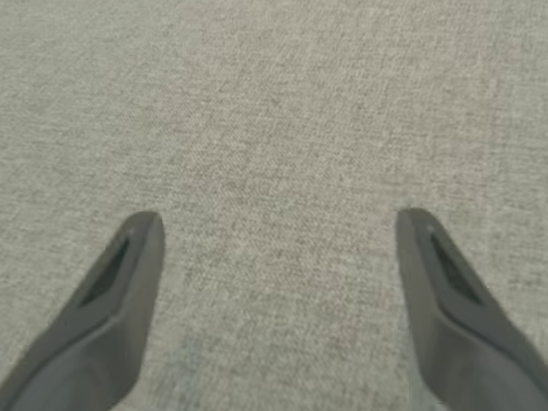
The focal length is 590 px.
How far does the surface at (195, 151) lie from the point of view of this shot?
About 16.4 cm.
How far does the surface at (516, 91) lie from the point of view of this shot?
About 16.0 cm.
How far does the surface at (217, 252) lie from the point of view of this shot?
About 13.8 cm.
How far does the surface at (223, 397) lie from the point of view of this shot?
About 11.5 cm.
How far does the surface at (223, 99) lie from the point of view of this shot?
About 17.9 cm.
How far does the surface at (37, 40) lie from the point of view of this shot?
About 23.1 cm.
